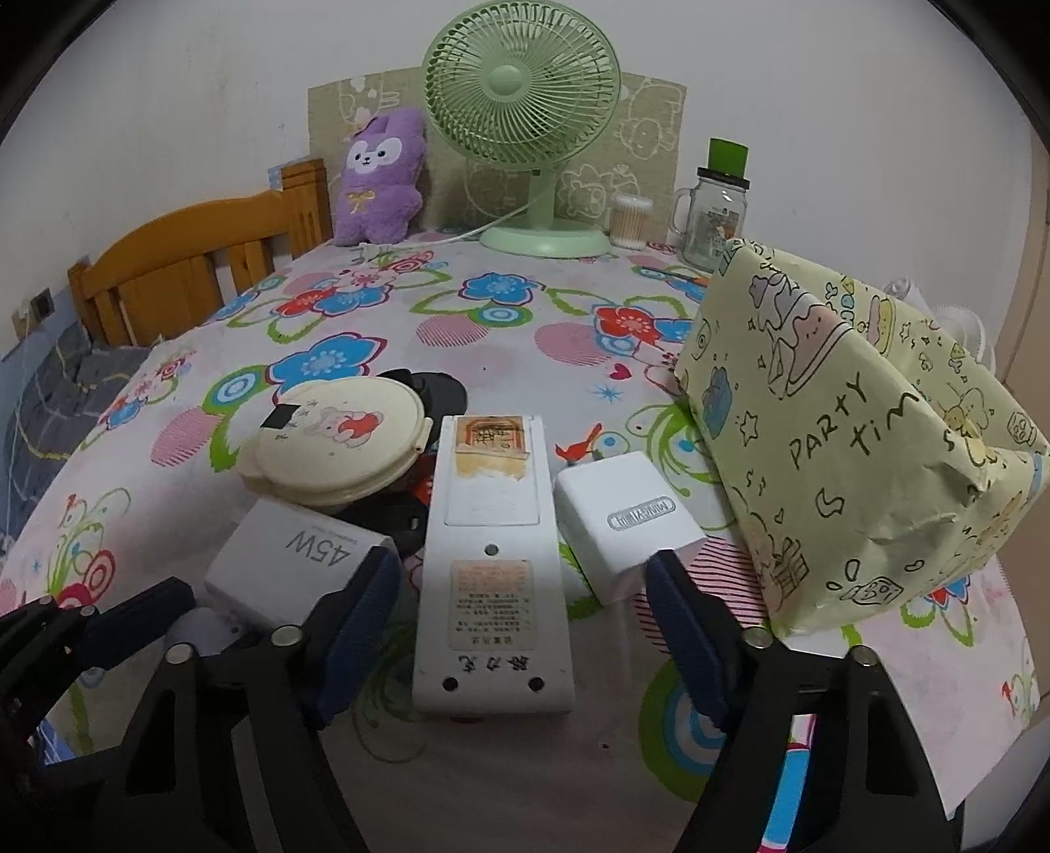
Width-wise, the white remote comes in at 4.2 cm.
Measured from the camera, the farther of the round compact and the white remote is the round compact.
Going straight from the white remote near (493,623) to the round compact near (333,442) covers 9.1 cm.
